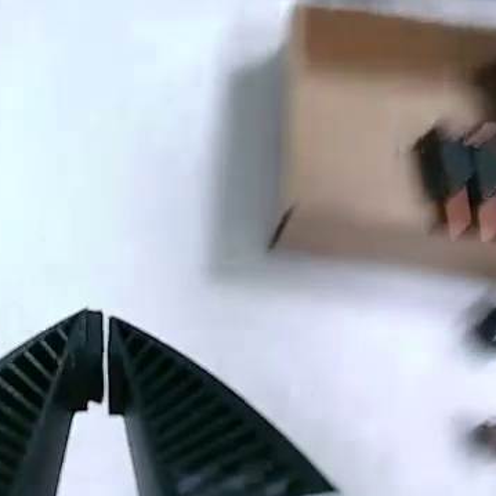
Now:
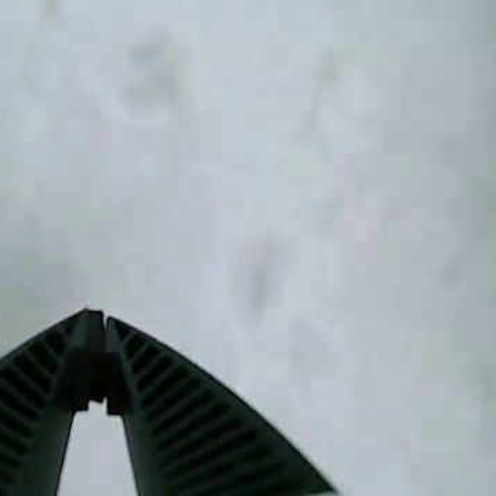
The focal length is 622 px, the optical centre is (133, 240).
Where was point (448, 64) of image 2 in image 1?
hidden
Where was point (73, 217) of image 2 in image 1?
hidden
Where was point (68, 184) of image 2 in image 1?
hidden
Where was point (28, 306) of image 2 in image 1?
out of view
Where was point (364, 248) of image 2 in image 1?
hidden
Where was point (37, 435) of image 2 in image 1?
on the gripper
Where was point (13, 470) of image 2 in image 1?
on the gripper
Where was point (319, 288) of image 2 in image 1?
out of view
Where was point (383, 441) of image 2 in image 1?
out of view
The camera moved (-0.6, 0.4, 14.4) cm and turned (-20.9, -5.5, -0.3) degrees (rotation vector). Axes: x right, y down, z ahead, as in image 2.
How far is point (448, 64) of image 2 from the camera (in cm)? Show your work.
Same point in image 1: hidden, so can't triangulate
Estimated depth ≈ 15.6 cm
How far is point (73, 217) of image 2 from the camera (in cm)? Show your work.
Same point in image 1: hidden, so can't triangulate
Estimated depth ≈ 15.9 cm
